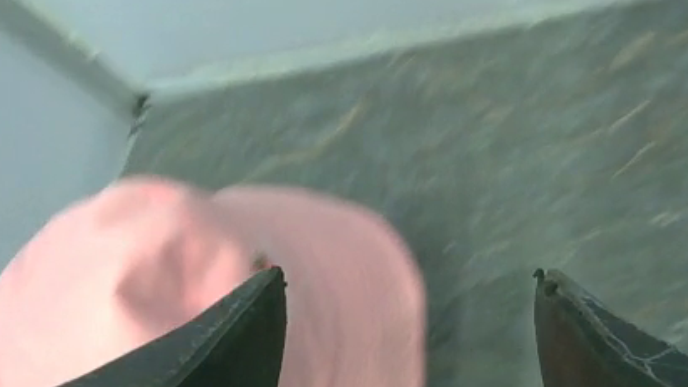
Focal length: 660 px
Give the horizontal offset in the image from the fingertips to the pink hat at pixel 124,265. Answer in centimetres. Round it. 13 cm to the left, roughly.
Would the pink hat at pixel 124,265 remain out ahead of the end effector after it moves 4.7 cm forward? Yes
